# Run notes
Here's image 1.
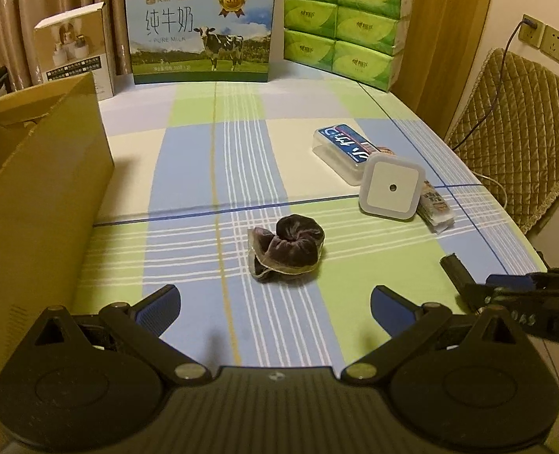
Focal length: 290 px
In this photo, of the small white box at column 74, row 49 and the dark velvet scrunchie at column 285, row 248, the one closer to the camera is the dark velvet scrunchie.
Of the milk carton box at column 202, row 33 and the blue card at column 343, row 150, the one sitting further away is the milk carton box.
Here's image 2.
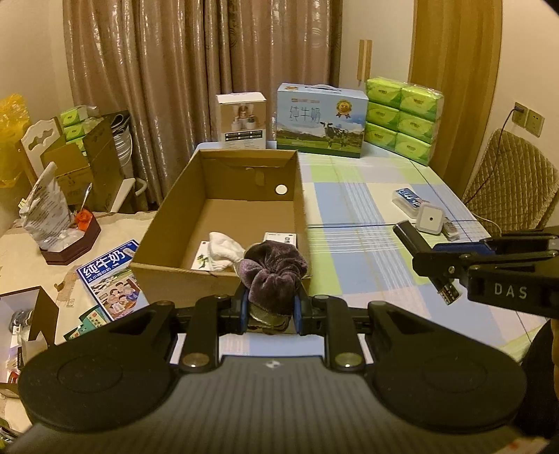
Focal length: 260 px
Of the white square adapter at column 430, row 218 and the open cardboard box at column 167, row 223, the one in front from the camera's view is the open cardboard box.
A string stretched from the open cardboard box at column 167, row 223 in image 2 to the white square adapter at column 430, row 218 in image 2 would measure 53.7 cm.
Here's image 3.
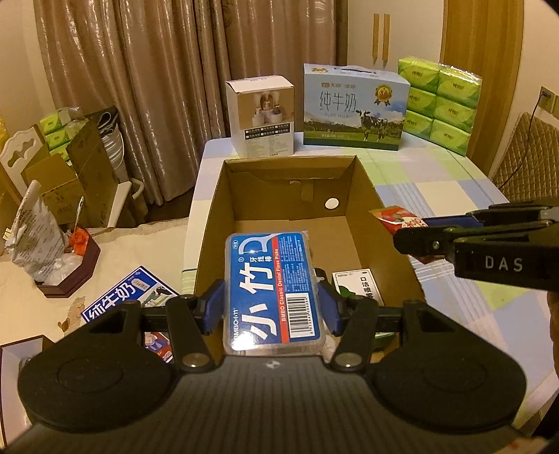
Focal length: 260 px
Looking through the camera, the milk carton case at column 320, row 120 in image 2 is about 74.1 cm away.
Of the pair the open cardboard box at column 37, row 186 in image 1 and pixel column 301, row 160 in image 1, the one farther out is pixel column 301, row 160 in image 1.
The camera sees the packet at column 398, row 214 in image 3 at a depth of 18.8 cm.
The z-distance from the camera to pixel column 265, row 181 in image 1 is 32.3 cm.
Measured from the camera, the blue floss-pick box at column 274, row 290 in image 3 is 14.0 cm away.
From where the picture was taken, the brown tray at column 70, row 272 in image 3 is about 65.5 cm away.
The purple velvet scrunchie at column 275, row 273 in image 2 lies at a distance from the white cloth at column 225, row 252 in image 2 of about 26.0 cm.
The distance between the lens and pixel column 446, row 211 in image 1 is 29.2 cm.
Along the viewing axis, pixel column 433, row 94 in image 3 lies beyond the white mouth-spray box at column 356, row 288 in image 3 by 27.7 cm.
